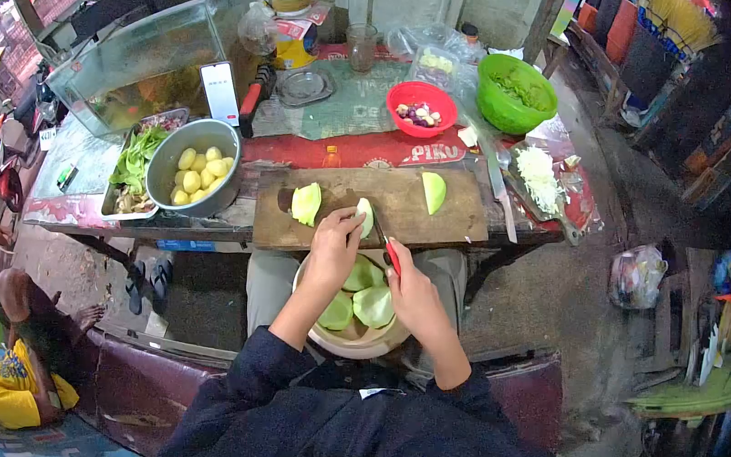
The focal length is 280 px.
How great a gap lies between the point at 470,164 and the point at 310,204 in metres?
0.356

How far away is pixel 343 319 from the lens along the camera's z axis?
521 mm

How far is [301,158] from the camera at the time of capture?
55.5cm

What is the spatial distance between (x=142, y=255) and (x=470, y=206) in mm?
1449

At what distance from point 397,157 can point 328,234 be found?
264mm

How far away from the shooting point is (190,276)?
3.504 ft

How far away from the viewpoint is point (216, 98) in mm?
498

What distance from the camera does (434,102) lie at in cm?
59.2

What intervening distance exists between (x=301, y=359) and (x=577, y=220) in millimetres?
660

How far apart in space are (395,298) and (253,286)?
0.930 feet

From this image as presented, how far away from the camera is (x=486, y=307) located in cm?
111.3

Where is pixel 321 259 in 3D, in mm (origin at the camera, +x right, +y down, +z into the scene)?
(-61, 44, 387)

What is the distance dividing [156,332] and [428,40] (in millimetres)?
1561

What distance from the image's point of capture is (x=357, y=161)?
561mm

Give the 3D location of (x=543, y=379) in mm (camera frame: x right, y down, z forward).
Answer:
(495, 414, 573)

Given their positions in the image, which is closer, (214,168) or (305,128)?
(214,168)

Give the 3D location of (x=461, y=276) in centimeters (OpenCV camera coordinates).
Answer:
(18.5, 9.2, 51.5)

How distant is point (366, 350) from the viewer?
1.431ft

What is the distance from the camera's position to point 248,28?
483 millimetres
